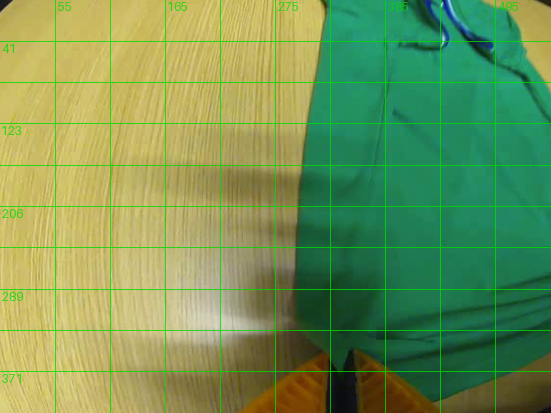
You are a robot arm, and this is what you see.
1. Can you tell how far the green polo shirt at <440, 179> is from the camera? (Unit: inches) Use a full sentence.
The green polo shirt at <440, 179> lies at roughly 8.8 in from the camera.
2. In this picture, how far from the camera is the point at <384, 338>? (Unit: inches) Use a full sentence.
The image puts the point at <384, 338> at a depth of 7.2 in.
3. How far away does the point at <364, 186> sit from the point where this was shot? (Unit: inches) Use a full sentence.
The point at <364, 186> appears at a camera distance of 8.6 in.
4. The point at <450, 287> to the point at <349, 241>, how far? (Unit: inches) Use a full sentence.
The estimated distance from the point at <349, 241> to the point at <450, 287> is 3.4 in.
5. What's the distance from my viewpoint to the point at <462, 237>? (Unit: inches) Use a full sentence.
The distance between the lens and the point at <462, 237> is 8.2 in.
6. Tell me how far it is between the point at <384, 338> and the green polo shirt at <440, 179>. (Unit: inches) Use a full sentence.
The point at <384, 338> and the green polo shirt at <440, 179> are 5.8 in apart.
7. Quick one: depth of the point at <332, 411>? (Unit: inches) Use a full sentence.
The z-distance from the camera to the point at <332, 411> is 3.5 in.
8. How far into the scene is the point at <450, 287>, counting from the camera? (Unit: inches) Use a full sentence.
Relative to the camera, the point at <450, 287> sits at a depth of 7.6 in.
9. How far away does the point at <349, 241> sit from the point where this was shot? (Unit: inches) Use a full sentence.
From the lens, the point at <349, 241> is about 8.0 in away.
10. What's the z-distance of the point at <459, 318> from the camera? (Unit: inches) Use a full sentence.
In this image, the depth of the point at <459, 318> is roughly 7.2 in.
